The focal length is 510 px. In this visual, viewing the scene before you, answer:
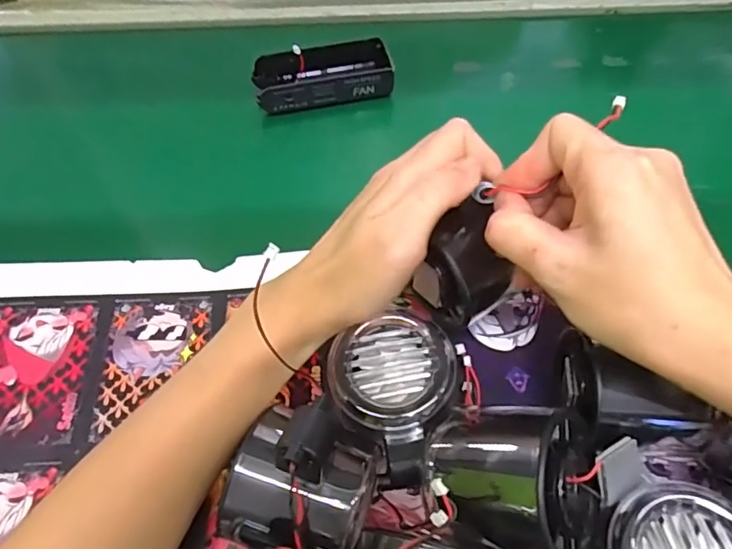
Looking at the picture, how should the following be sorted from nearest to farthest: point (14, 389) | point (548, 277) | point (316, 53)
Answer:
point (548, 277)
point (14, 389)
point (316, 53)

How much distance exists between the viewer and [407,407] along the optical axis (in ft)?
0.733

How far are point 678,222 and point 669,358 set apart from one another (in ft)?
0.150

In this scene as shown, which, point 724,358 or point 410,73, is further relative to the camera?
point 410,73

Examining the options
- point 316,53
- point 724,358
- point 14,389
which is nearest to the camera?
point 724,358

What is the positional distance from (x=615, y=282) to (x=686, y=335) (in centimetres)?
2.7

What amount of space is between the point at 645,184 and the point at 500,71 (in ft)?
0.964

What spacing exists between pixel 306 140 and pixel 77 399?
26.0 cm

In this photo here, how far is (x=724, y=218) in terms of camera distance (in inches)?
13.39

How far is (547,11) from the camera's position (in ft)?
1.491

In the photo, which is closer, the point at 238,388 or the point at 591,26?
the point at 238,388

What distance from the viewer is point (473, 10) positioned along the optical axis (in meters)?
0.465

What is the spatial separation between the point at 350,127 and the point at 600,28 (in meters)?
0.238

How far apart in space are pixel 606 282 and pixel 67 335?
0.281m

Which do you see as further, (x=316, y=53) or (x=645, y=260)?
(x=316, y=53)

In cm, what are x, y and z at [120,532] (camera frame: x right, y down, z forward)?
(-8.9, 9.4, 18.6)

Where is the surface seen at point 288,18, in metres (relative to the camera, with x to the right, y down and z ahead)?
(-0.068, -0.227, 0.454)

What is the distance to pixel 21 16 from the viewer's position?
1.564 feet

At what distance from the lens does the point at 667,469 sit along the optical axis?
0.249 meters

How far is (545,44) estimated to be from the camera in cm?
43.9

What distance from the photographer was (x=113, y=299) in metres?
0.306

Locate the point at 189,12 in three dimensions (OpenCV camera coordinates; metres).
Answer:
(-0.160, -0.238, 0.465)

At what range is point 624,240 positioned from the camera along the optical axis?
174mm
